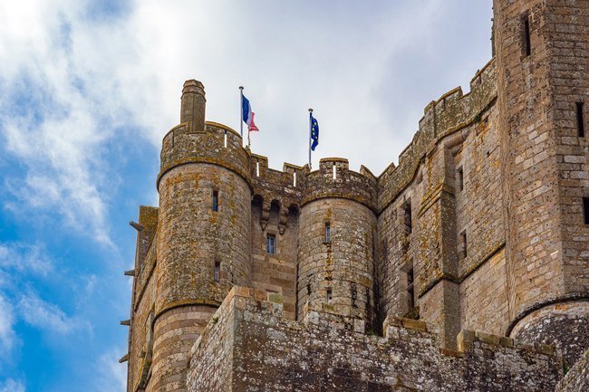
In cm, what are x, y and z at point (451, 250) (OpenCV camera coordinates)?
(358, 124, 3422)

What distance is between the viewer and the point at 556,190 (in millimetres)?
28047

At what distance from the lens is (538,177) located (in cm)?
2853

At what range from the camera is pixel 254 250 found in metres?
37.8

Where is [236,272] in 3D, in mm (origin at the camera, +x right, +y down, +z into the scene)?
(-1395, 1816, 35875)

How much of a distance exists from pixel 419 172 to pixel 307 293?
160 inches

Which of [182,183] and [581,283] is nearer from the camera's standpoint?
[581,283]

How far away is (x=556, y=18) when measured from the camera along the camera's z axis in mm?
30047

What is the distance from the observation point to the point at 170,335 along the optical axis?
34.6 meters

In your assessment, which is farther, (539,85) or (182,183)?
(182,183)

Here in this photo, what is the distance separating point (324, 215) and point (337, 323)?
45.0 feet

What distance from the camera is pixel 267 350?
24.1 m

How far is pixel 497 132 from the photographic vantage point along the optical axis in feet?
110

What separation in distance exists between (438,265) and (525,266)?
6.20m

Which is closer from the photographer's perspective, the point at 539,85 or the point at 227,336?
the point at 227,336

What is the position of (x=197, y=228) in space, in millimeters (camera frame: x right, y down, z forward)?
(-2320, 777, 35812)

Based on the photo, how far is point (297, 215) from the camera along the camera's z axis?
39.1m

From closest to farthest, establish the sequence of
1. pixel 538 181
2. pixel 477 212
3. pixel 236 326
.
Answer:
pixel 236 326 < pixel 538 181 < pixel 477 212

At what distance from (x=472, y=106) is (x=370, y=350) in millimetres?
11928

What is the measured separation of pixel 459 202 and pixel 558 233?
24.1ft

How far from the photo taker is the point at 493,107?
112ft

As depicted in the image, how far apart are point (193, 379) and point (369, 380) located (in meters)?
3.86

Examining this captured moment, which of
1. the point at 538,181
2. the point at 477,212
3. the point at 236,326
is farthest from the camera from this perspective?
the point at 477,212
